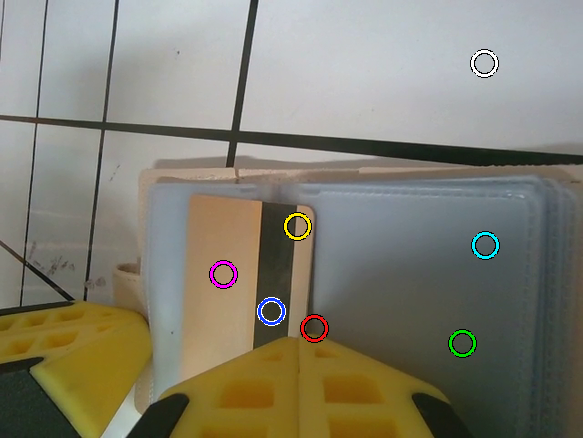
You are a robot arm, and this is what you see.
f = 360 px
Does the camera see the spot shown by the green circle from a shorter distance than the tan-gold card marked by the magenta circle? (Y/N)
Y.
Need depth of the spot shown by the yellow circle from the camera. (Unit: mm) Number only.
95
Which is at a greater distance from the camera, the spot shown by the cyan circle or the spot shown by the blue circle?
spot shown by the blue circle
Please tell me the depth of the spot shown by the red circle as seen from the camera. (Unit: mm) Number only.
95
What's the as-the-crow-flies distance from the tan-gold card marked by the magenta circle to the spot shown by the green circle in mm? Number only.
69
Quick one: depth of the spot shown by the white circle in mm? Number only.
78
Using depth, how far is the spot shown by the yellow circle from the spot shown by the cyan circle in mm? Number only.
44
